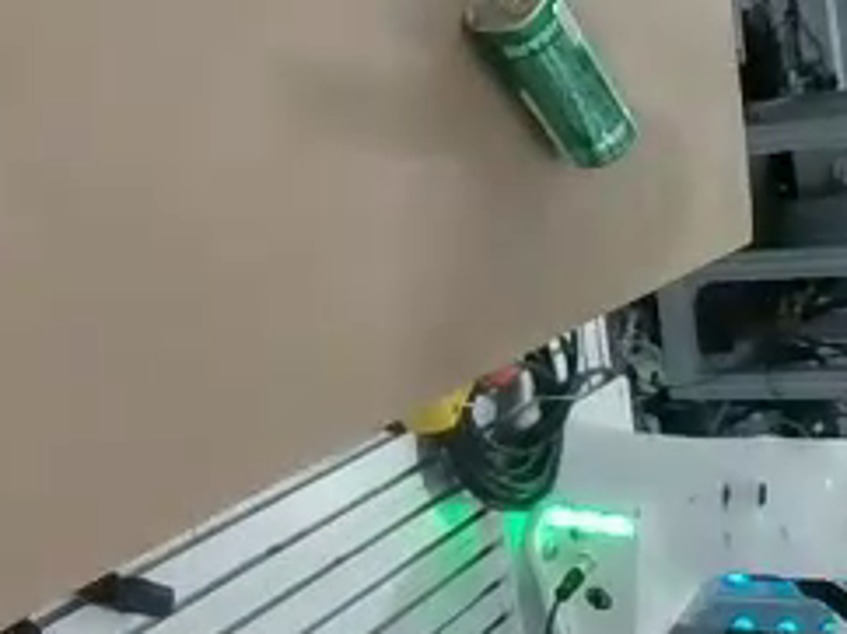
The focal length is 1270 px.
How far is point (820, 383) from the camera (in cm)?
292.6
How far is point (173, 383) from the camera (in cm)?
49.8
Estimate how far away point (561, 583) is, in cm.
100.2
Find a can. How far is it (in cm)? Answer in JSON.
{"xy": [519, 19], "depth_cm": 67.6}
